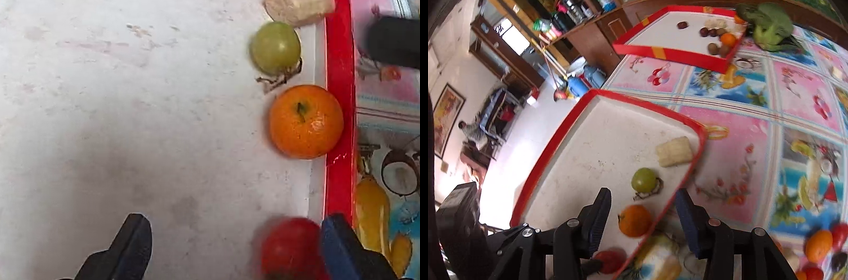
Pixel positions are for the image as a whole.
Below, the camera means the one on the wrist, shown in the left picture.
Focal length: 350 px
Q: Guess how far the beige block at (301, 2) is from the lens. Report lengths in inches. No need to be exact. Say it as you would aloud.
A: seven inches
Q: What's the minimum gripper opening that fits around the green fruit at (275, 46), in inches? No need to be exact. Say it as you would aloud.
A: one inch
